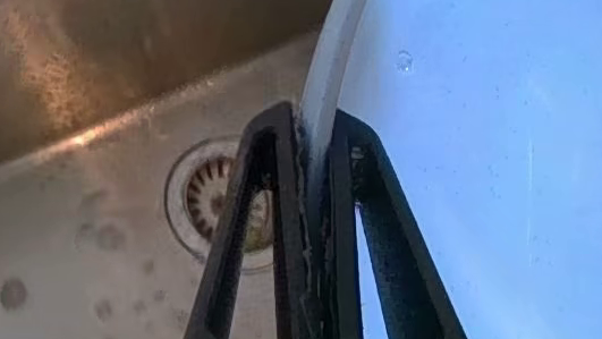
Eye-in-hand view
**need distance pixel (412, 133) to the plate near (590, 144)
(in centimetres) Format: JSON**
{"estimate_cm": 6}

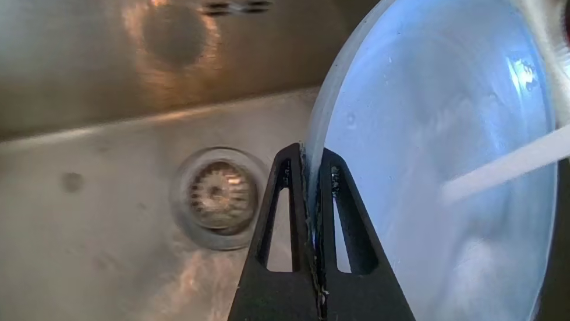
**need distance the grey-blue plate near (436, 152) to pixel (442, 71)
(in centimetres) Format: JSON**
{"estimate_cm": 4}

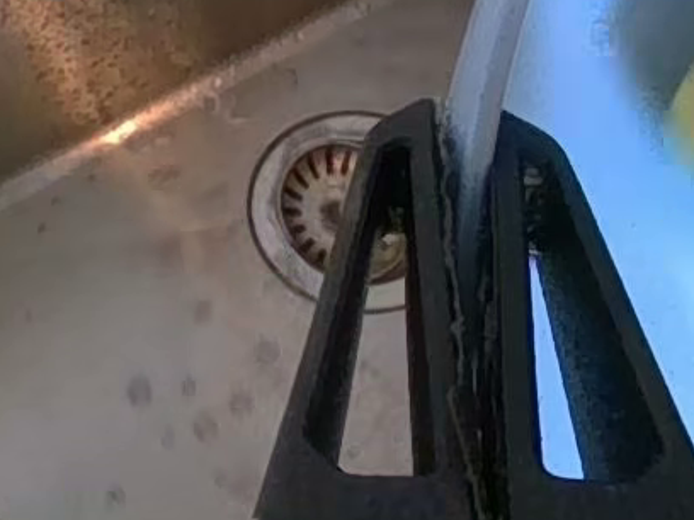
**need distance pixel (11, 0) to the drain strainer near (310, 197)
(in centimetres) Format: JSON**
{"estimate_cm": 19}

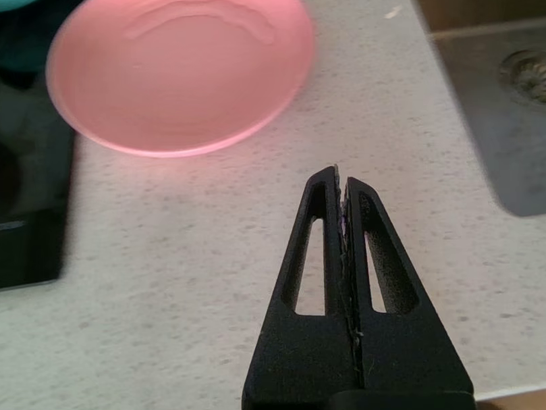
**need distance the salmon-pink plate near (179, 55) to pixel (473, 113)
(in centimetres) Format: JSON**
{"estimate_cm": 41}

